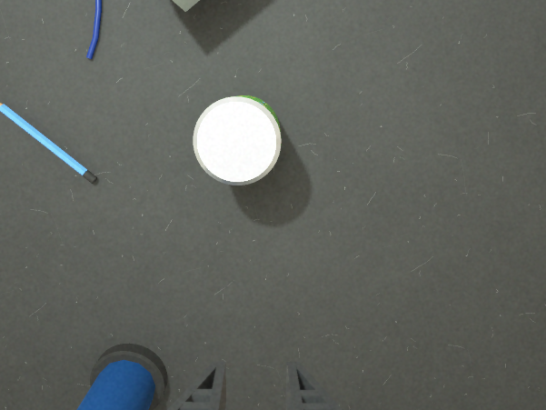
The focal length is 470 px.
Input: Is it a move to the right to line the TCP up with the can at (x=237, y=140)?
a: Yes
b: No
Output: b
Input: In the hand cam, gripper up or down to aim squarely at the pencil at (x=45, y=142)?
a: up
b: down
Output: a
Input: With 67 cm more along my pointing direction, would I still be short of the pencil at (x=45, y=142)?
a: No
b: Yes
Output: a
